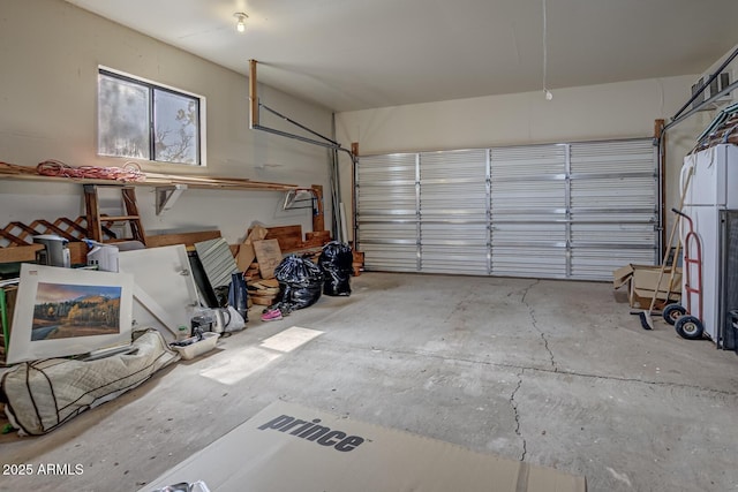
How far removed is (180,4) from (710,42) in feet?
20.1

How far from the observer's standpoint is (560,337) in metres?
4.02

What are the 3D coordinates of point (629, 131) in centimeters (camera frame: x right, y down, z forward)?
(426, -187, 671)

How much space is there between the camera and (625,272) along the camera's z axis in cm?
520

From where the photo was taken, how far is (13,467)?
6.84 ft

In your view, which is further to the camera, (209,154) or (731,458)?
(209,154)

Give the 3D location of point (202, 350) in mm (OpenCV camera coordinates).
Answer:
(-1471, 927, 3621)

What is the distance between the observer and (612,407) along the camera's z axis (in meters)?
2.61

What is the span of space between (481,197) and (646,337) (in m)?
4.04

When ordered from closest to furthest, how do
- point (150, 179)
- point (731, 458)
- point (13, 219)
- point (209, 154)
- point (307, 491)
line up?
point (307, 491), point (731, 458), point (13, 219), point (150, 179), point (209, 154)

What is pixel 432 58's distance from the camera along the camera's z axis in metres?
5.55

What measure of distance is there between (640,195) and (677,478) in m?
5.89

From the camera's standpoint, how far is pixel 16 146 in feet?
11.5

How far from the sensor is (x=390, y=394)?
112 inches

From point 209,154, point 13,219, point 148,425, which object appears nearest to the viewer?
point 148,425

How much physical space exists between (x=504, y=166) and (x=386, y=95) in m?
2.47

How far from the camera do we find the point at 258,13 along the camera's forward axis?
414 cm

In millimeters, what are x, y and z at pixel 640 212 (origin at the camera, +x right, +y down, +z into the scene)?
(4410, -543, 6660)

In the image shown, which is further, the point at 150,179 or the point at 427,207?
the point at 427,207

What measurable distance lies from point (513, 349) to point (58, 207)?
436 centimetres

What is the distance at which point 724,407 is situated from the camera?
2.58 metres

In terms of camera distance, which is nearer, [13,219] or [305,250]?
[13,219]

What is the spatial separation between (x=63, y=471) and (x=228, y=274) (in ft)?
10.3
